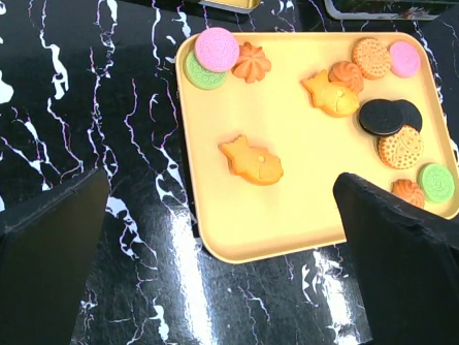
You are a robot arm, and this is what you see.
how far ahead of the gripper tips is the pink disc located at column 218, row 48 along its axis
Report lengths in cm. about 23.2 cm
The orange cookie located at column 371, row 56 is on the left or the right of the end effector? right
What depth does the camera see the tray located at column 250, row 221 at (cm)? about 37.6 cm
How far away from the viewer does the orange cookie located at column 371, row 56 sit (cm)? about 45.4 cm
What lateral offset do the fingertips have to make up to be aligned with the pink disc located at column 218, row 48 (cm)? left by 0.9 cm
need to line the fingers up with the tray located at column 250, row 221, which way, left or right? right
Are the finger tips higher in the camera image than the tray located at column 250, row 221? yes
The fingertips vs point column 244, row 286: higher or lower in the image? higher
